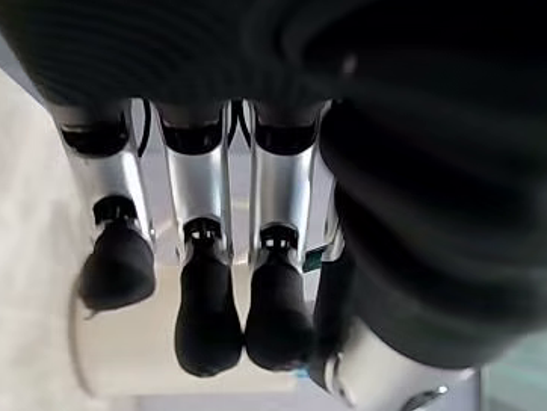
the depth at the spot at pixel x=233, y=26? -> 6.9 cm.
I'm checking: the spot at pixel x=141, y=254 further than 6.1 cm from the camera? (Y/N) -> Y.
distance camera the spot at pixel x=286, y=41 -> 6.7 cm.
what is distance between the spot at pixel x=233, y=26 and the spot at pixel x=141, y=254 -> 7.4 cm.
